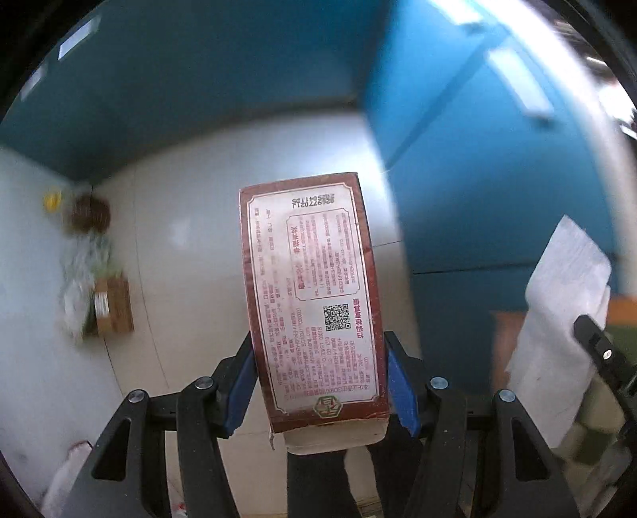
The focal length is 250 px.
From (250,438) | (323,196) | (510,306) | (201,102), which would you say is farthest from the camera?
(250,438)

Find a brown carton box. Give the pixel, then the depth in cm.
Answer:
(313, 297), 10.7 cm

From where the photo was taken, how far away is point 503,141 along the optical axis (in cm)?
25.5

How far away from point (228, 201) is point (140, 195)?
1.390ft

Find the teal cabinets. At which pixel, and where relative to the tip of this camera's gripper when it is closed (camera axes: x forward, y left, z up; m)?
(199, 80), offset (0.336, 0.344, 0.576)

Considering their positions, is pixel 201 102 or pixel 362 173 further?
pixel 362 173

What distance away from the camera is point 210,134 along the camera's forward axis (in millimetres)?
771

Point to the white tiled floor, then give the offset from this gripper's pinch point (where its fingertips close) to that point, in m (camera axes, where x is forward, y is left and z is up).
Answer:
[191,223], offset (0.652, 0.469, 0.200)

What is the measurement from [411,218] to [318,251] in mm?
624

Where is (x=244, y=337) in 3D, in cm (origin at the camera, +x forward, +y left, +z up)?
(78.8, 26.3, -23.8)

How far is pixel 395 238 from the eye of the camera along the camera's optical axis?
0.836 meters

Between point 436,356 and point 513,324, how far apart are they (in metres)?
0.399

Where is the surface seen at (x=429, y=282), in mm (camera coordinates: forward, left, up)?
(632, -311, -38)

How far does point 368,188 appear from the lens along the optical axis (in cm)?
83.3

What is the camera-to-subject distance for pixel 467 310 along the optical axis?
0.469 meters

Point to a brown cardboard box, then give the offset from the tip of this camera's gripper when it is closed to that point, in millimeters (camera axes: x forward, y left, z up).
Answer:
[114, 307], offset (473, 717, -99)

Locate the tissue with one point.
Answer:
(557, 303)

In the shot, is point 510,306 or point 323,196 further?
point 510,306

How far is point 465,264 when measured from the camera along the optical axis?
1.489ft

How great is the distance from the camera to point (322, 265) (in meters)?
0.109

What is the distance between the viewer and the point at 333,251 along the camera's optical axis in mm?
110

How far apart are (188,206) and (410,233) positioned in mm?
780
